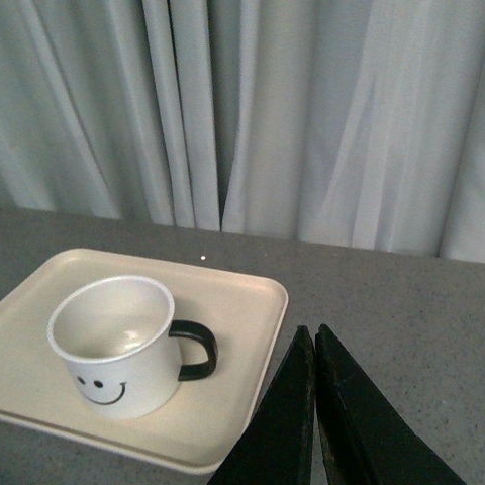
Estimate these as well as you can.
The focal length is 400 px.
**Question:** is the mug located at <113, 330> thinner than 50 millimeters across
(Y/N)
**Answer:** N

